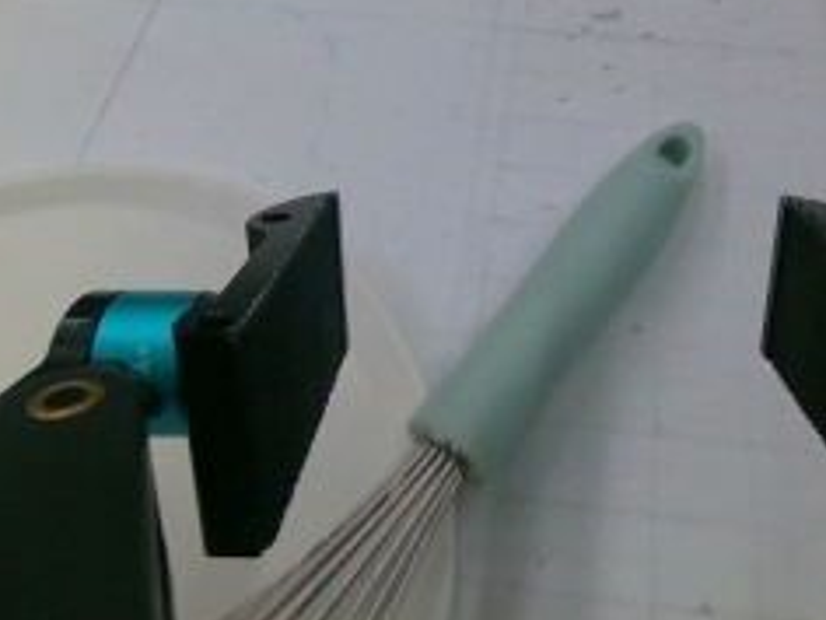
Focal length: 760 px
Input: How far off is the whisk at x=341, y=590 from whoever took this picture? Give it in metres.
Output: 0.160
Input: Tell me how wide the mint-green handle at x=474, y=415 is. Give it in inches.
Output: 0.9
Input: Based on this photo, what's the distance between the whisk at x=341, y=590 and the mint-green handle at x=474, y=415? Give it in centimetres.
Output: 4.6
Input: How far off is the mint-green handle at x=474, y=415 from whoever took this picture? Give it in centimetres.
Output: 17.5
